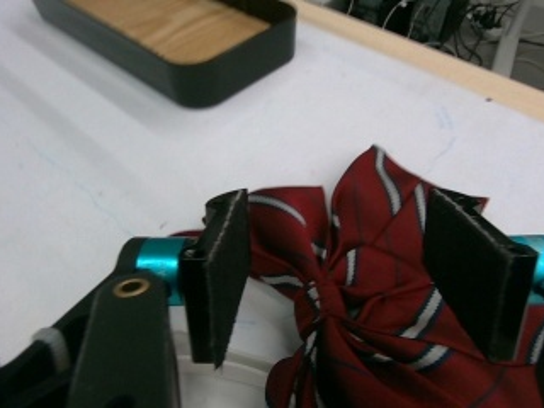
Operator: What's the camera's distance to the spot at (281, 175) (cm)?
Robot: 18.5 cm
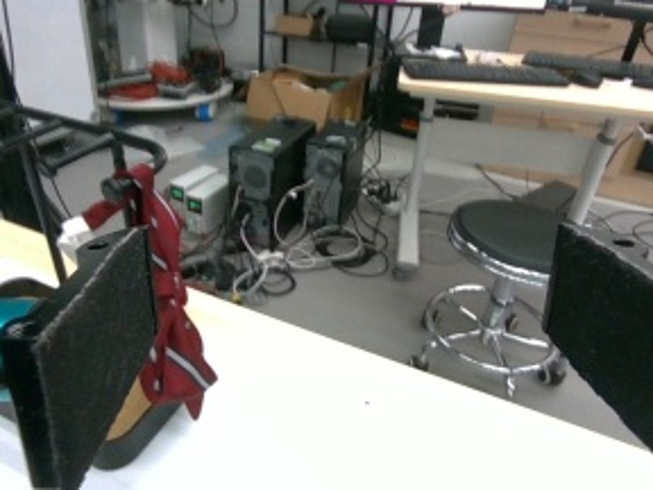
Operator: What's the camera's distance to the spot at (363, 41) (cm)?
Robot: 279.6 cm
